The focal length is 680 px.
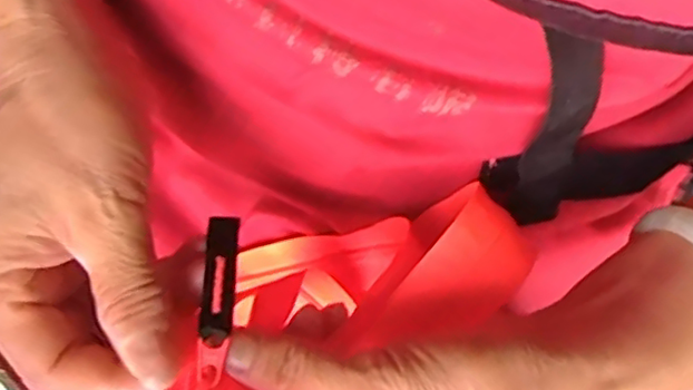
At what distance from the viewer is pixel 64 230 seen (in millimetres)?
215

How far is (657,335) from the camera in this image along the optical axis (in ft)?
0.739

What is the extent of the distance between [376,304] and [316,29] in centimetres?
10.3

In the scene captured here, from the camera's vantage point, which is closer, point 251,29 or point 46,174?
point 46,174

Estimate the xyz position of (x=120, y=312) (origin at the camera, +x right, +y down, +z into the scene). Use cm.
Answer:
(-7.3, 3.8, 22.0)

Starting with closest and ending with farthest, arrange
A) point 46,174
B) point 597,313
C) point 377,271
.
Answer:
point 46,174 → point 597,313 → point 377,271

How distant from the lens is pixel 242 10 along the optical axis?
0.239 meters

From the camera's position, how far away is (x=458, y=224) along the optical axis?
0.253 m

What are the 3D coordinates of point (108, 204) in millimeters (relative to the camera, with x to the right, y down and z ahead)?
(-75, 3, 215)

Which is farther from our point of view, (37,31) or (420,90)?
(420,90)

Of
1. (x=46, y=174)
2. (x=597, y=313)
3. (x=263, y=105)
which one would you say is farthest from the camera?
(x=263, y=105)

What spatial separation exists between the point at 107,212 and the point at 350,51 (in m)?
0.099

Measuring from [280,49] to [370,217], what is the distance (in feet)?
0.327

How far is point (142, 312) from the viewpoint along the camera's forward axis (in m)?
0.220

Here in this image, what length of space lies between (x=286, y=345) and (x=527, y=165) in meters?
0.120

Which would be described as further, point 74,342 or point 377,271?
point 377,271

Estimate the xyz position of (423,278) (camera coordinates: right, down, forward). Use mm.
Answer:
(29, 31, 252)

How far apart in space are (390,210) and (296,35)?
103 mm

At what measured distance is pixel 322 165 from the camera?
10.64 inches

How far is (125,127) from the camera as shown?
8.79 inches

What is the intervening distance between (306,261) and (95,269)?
0.447 feet

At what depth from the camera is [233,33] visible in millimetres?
245

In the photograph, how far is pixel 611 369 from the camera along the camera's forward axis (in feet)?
0.712
